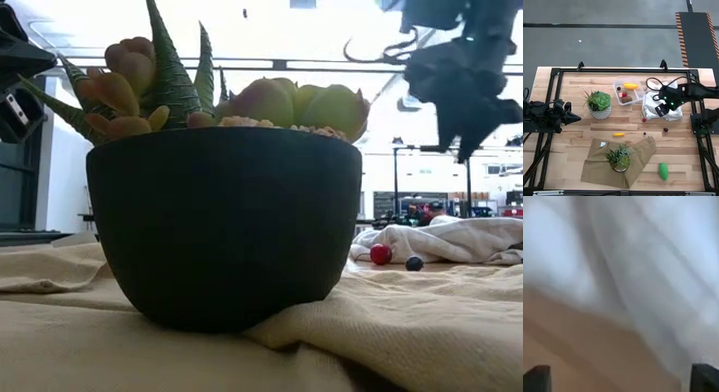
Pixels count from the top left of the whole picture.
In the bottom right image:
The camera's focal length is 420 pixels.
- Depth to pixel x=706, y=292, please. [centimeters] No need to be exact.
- About 18 cm
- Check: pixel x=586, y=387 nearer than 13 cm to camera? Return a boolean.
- False
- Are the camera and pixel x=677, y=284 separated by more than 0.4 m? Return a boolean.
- False
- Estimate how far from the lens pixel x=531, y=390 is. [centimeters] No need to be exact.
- About 9 cm
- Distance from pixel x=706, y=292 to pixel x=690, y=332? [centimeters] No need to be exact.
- About 2 cm
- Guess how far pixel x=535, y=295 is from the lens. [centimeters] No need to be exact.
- About 24 cm
